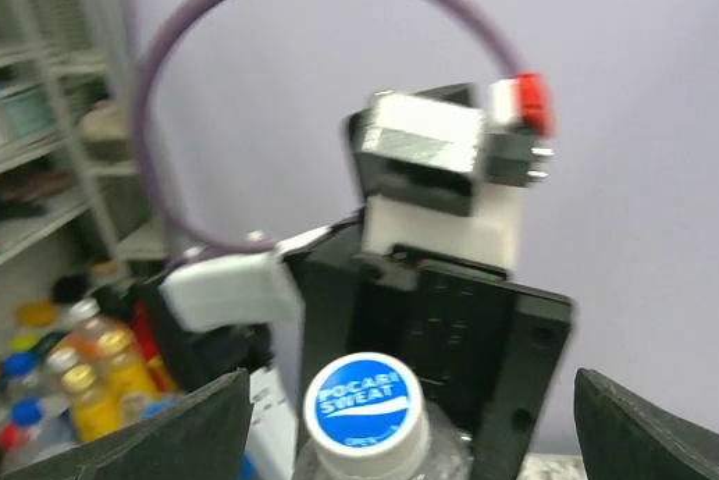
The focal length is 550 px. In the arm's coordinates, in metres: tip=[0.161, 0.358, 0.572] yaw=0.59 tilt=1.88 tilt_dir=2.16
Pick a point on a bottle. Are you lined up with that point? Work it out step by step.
Bottle: pixel (380, 477)
Spot straight below the gripper: (411, 382)
Offset right in the picture ≈ -0.008 m
Offset up in the picture ≈ -0.020 m
Picture right, in the arm's axes = (cos(yaw), sin(yaw)) = (cos(0.59), sin(0.59)) = (0.831, 0.556)
Picture up, in the arm's axes = (-sin(yaw), cos(yaw)) = (-0.556, 0.831)
Move = offset right · picture right + offset up · picture up = -0.008 · (0.831, 0.556) + (-0.020) · (-0.556, 0.831) = (0.004, -0.021) m
New position = tip + move = (0.161, 0.358) + (0.004, -0.021) = (0.165, 0.337) m
Distance to move = √(0.004² + (-0.021)²) = 0.021 m
Lined up (within 0.02 m)? 0.021 ≥ 0.02, so no
